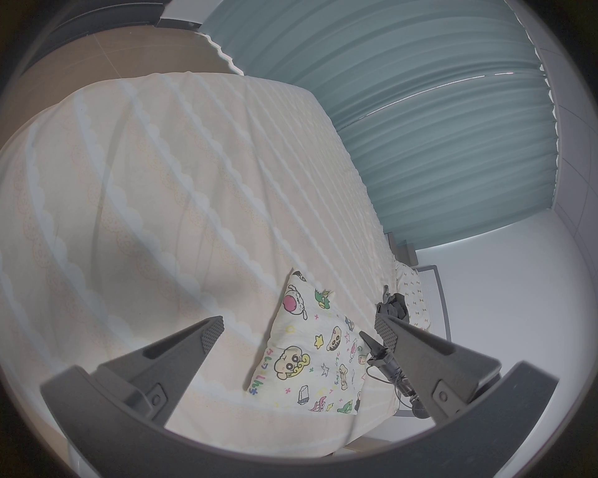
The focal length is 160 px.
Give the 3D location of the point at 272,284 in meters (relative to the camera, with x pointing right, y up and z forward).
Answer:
(-0.039, -0.068, 0.235)

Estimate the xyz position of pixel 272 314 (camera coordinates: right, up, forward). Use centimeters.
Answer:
(-3.7, -10.8, 21.9)

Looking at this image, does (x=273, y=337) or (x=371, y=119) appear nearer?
(x=273, y=337)

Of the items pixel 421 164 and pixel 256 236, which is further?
pixel 421 164

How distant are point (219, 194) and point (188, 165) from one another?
5.6 cm

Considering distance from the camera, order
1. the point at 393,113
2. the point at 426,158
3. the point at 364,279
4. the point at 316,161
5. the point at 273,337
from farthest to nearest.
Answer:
the point at 426,158 > the point at 393,113 > the point at 364,279 > the point at 316,161 > the point at 273,337

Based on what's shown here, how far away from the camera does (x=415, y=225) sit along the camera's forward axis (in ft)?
5.252

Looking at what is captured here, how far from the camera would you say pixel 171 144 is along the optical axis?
0.151 m

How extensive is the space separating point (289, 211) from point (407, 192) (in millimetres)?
1515

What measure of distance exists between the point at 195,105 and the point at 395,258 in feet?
6.006

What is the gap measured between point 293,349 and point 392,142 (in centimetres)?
149.9

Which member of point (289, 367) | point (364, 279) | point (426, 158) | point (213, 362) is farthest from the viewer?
point (426, 158)

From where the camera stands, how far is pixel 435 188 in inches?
46.79

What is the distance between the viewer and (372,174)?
4.327 feet

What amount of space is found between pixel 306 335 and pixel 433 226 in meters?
2.019

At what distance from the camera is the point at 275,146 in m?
0.334

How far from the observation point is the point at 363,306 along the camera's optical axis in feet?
1.710

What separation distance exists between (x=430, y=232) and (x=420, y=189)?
656 millimetres

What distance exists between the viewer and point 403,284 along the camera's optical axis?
1283 mm

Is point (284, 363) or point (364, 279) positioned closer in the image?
point (284, 363)

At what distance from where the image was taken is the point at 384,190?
1.390 meters

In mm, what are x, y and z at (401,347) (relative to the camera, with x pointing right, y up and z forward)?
(52, -54, 62)

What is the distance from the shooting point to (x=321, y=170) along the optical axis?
0.517 m
